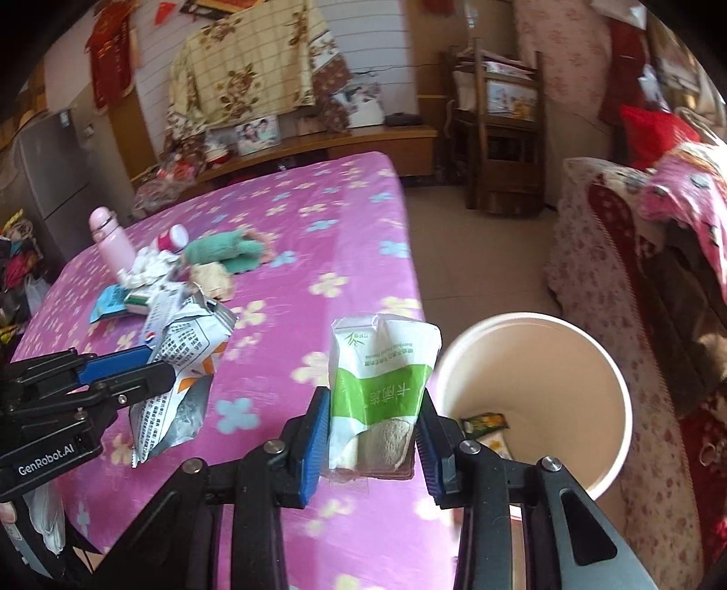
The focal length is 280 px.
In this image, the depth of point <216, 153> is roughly 1215 mm.
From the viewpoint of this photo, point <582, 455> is 275 mm away.
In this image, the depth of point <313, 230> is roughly 389 mm.
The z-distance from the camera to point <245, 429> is 192 mm.
